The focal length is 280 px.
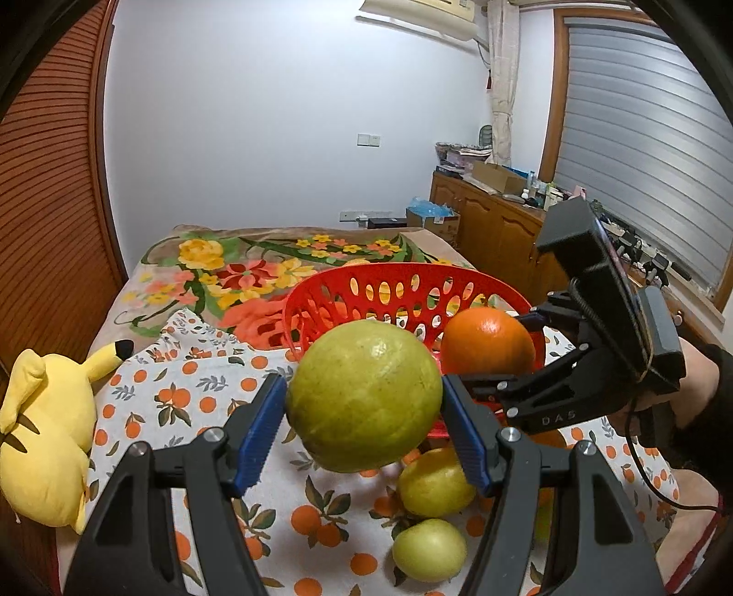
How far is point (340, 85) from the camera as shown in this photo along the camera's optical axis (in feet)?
4.861

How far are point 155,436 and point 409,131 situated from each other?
224.8cm

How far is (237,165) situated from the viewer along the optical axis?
5.297 ft

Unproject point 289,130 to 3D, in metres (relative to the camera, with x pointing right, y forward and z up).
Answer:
(-0.508, 1.594, 1.177)

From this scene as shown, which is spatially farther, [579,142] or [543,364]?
[579,142]

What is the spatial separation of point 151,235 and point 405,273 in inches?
85.29

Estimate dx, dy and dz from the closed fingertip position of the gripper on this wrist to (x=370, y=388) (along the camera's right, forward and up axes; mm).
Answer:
(2, -41, 7)

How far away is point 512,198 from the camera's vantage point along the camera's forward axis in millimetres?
1460

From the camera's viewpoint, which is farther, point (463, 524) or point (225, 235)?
point (225, 235)

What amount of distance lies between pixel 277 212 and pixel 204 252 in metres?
1.043

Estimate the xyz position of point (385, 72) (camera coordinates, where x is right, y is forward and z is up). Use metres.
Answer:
(0.151, 1.490, 1.655)

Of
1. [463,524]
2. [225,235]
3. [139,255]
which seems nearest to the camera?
[463,524]

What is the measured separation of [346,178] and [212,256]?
1283mm

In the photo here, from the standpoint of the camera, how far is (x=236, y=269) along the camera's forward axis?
99.6 centimetres

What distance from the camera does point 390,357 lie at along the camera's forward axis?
0.316 feet

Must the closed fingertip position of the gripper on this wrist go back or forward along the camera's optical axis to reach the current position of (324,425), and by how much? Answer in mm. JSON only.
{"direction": "back", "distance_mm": 43}

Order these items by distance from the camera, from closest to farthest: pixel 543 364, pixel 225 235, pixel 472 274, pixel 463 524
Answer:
1. pixel 463 524
2. pixel 543 364
3. pixel 472 274
4. pixel 225 235

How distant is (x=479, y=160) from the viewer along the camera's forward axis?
178.7cm

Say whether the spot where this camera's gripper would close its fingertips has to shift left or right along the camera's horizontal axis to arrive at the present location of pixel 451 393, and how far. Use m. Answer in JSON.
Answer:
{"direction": "right", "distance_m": 0.033}

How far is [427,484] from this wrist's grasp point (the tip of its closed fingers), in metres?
0.105

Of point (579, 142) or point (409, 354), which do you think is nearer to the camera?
point (409, 354)

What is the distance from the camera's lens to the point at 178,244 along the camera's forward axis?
96.8 cm

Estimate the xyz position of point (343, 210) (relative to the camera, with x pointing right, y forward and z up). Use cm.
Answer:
(-16.2, 208.3, 72.9)

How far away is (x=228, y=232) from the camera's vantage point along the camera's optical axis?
115.2 cm

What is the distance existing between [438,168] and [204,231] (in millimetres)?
1806

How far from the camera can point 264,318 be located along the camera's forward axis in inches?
30.73

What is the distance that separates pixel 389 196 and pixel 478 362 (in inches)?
84.12
